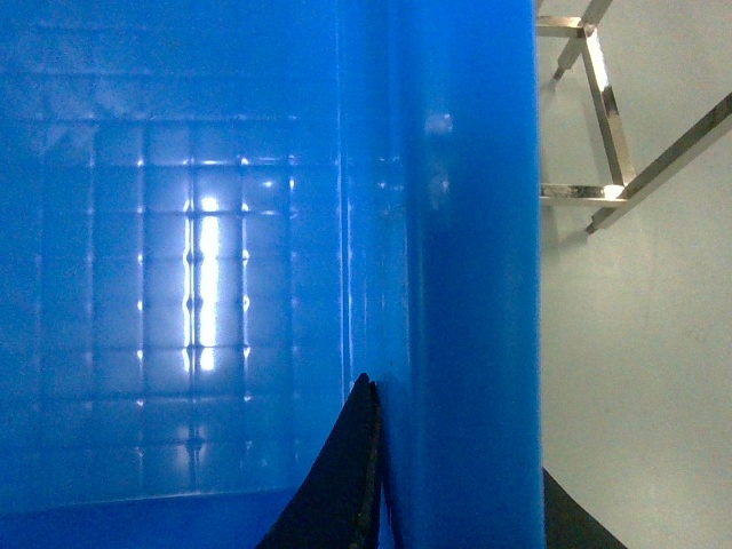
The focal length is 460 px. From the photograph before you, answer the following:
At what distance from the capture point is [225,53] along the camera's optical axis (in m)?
0.217

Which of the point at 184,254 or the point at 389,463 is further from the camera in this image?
the point at 184,254

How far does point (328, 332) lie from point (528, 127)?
167 millimetres

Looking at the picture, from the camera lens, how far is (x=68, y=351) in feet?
0.671

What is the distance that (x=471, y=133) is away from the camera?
60 millimetres

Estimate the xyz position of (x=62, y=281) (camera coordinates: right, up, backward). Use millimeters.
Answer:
(-140, 1, -206)

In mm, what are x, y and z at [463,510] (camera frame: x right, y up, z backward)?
(12, -30, -60)

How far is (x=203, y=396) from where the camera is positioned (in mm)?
209

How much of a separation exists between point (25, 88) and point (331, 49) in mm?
141

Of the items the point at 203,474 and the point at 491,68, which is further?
the point at 203,474

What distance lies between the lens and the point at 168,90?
0.215 metres

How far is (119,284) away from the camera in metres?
0.209

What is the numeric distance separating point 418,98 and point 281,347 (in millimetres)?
167

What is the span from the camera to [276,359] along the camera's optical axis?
213mm

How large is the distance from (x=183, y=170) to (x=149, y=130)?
0.080ft

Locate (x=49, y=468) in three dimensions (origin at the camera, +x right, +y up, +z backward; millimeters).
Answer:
(-142, -81, -201)

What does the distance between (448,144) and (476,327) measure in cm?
2.4

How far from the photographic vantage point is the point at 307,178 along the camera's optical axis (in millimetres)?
218

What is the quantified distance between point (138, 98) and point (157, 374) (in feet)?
0.421

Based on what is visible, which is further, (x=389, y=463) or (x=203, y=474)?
(x=203, y=474)

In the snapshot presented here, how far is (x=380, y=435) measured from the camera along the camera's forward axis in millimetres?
81
